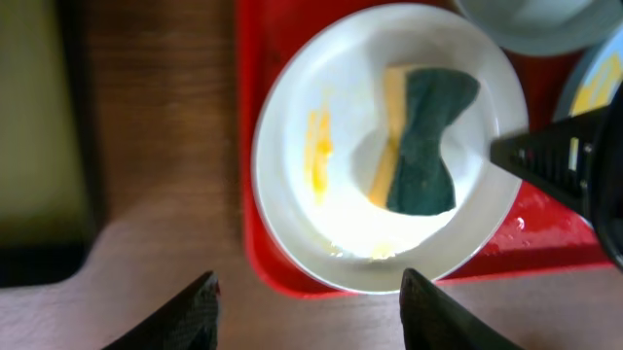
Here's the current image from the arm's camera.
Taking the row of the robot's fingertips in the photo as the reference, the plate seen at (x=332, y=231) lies above it.
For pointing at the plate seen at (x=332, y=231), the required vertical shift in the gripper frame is down.
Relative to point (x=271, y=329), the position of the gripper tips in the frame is higher.
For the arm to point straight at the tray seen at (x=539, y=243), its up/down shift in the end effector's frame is 0.097 m down.
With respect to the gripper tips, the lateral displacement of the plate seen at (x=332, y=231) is 0.015 m right.
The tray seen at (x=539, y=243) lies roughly 0.260 m from the fingertips.
